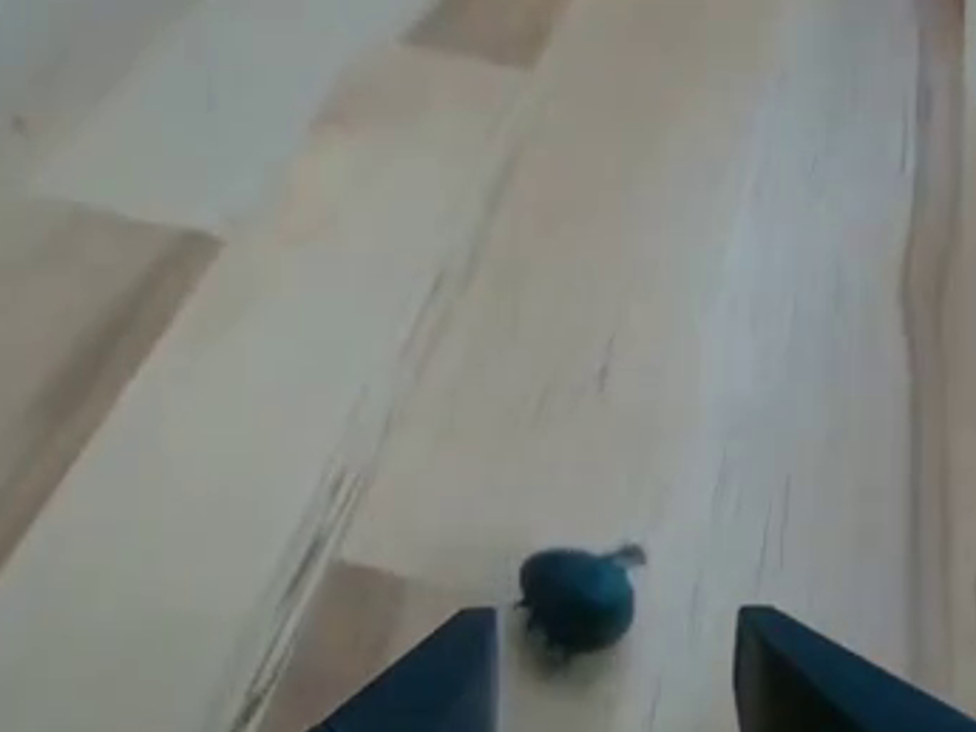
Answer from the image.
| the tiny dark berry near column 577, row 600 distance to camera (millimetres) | 120 |
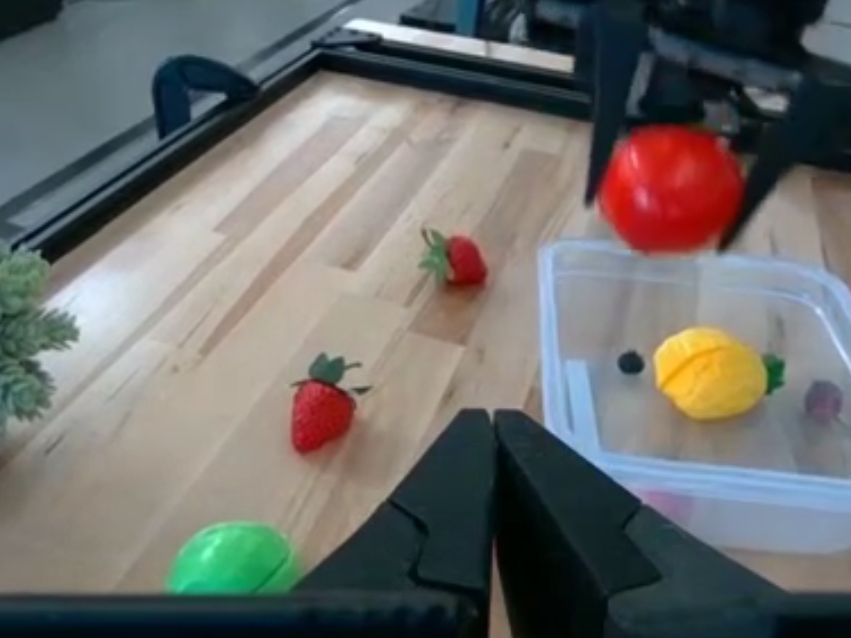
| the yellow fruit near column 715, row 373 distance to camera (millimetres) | 381 |
